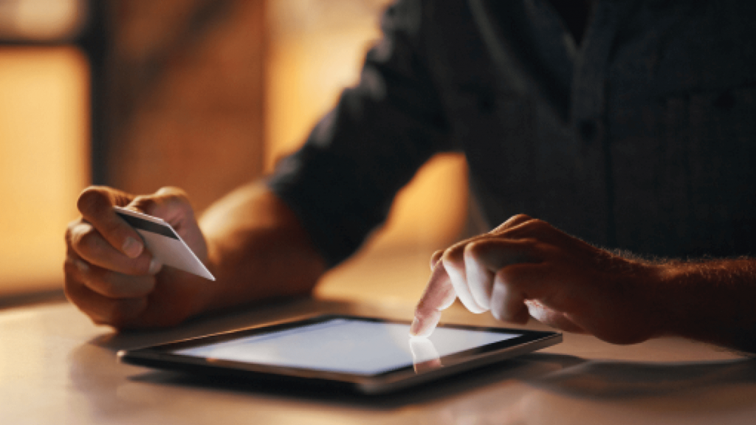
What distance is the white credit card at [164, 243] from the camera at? Looks like 78.1 cm.
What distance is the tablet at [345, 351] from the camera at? Looks like 65.7 cm.
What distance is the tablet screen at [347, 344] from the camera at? Looks like 67.8 cm.
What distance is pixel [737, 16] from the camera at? Looks like 99.1 cm.
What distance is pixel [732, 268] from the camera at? Looks like 76.7 cm.
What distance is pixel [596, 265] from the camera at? Looks like 69.8 cm.
